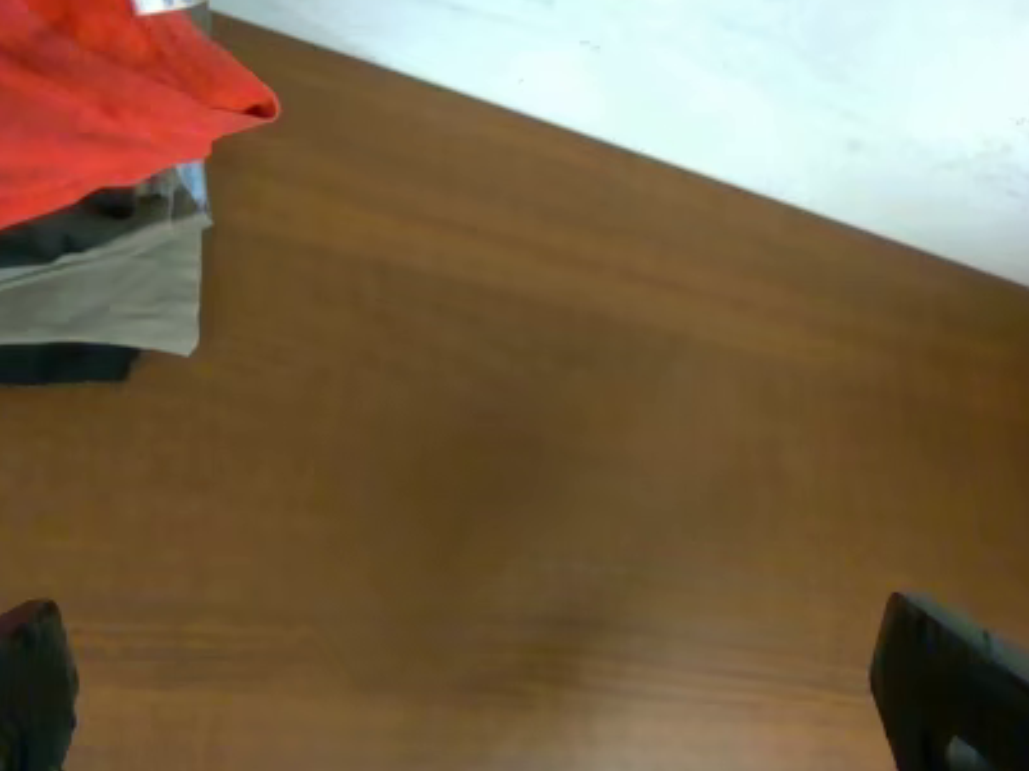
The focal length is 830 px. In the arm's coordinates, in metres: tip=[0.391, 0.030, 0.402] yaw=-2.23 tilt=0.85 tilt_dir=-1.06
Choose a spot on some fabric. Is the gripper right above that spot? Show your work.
Fabric: at (31, 363)
Where the gripper would land: (170, 615)
Gap right in the image ≈ -0.086 m
Gap up in the image ≈ 0.128 m
Image right, in the arm's axes = (cos(yaw), sin(yaw)) = (cos(-2.23), sin(-2.23)) = (-0.612, -0.790)
Image up, in the arm's axes = (-sin(yaw), cos(yaw)) = (0.790, -0.612)
Move = gap right * image right + gap up * image up = -0.086 * (-0.612, -0.790) + 0.128 * (0.790, -0.612) = (0.154, -0.010) m
Target = tip + move = (0.391, 0.030) + (0.154, -0.010) = (0.545, 0.020) m
Length of the move = sqrt(0.154^2 + (-0.010)^2) = 0.154 m
Lined up (within 0.02 m)? 0.154 >= 0.02, so no
